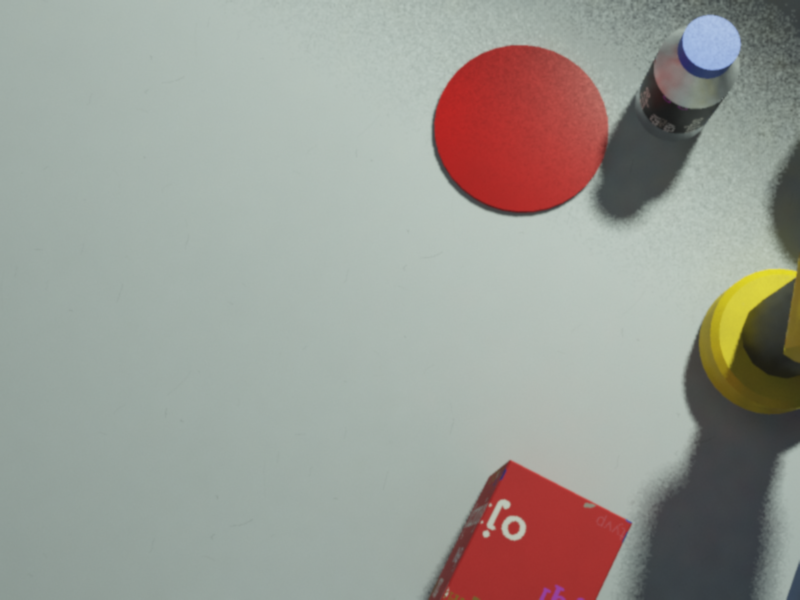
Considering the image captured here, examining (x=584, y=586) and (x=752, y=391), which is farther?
(x=752, y=391)

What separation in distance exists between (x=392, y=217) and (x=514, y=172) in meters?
0.076

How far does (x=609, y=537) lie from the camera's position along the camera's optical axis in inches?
23.28

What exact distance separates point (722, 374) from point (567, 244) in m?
0.117

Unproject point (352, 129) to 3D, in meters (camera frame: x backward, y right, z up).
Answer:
(-0.772, -0.028, 0.101)

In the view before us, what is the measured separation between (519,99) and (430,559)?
0.272 m

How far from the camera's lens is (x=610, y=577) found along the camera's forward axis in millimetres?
723

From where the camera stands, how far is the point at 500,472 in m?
0.627

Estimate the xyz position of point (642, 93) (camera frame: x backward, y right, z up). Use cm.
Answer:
(-75.1, 13.9, 11.9)

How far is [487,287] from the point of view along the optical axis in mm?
754

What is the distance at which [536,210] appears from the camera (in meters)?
0.759

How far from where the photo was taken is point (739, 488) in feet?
2.404

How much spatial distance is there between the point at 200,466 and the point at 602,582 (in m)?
0.252

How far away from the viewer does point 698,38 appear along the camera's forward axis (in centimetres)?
68.0

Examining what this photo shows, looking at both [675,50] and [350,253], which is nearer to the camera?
[675,50]

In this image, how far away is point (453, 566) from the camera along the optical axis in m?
0.621

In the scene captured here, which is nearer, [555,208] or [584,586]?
[584,586]
